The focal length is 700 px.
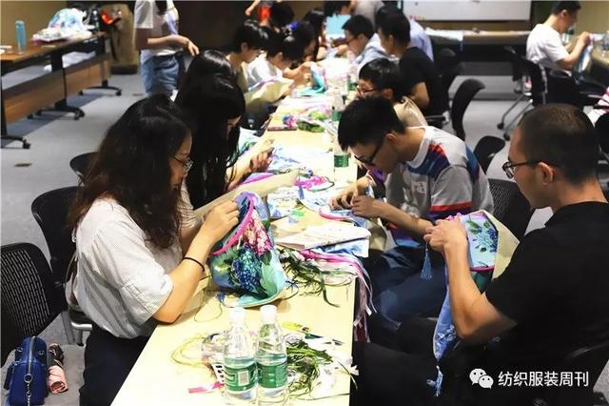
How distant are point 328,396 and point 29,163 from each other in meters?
5.16

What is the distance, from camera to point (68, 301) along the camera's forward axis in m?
2.55

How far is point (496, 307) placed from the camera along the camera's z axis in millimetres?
1620

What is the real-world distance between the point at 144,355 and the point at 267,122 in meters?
2.85

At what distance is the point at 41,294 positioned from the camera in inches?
89.5

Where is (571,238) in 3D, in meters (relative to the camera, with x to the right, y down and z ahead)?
(0.60, 0.08, 1.59)

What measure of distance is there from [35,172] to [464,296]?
4856mm

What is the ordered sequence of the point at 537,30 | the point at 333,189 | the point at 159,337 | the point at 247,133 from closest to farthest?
the point at 159,337
the point at 333,189
the point at 247,133
the point at 537,30

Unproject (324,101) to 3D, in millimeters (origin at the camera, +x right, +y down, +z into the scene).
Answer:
(136, -705, 4875)

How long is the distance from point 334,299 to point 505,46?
25.1 feet

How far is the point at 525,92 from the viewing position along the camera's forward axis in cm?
729

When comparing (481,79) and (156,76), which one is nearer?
(156,76)

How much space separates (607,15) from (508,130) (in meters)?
4.12

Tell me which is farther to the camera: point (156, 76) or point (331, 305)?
point (156, 76)

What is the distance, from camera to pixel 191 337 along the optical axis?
1.79 m

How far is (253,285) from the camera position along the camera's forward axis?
1.98 m

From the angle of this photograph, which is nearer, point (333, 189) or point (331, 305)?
point (331, 305)

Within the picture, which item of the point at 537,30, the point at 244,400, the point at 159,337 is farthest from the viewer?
the point at 537,30

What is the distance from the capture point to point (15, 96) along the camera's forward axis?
6.87 m

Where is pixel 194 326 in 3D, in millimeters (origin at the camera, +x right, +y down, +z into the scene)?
(-291, 326, 1854)

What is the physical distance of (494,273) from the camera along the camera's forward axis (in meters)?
1.80

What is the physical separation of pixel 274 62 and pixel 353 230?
3.21m

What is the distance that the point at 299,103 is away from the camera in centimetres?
486
